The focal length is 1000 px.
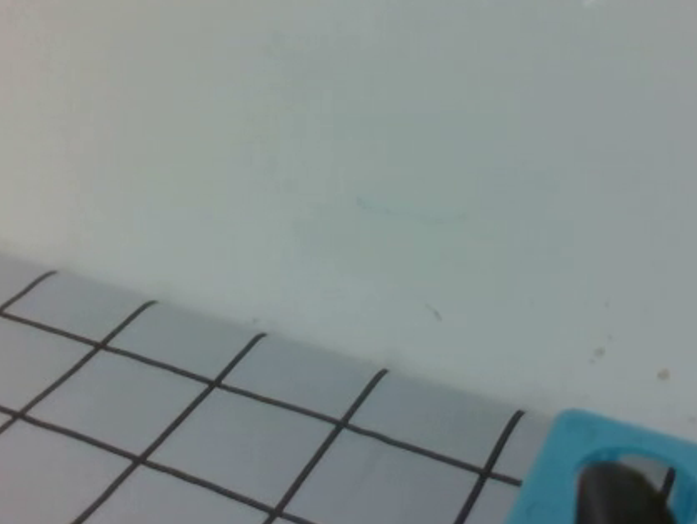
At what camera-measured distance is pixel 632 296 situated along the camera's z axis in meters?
0.280

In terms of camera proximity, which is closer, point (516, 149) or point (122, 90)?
point (516, 149)

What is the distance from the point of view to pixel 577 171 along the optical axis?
10.59 inches

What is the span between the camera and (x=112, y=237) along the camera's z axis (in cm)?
36.3

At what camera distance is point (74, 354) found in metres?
0.335

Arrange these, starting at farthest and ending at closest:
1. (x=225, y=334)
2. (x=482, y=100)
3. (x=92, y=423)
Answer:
1. (x=225, y=334)
2. (x=92, y=423)
3. (x=482, y=100)

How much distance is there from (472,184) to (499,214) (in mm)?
11

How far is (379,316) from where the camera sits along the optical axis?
32.3 centimetres

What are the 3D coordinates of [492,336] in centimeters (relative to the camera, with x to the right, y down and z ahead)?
(4.4, 2.3, 30.7)

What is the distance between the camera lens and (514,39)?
26.0cm

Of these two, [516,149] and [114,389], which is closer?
[516,149]

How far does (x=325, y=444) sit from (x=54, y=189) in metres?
0.145

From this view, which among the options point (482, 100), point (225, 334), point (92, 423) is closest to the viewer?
point (482, 100)

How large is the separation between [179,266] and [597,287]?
14.8 centimetres

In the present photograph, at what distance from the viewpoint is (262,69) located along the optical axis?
0.299 metres

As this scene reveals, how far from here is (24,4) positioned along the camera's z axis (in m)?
0.329

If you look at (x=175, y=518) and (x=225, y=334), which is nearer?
(x=175, y=518)

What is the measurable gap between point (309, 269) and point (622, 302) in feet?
0.332

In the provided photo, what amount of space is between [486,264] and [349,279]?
0.158 feet

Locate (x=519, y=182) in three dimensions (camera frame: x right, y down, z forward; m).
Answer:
(0.047, -0.022, 0.278)

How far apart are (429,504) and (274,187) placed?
4.33 inches

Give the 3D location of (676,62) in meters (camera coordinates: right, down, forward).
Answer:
(0.079, -0.048, 0.245)

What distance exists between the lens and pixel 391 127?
288 mm
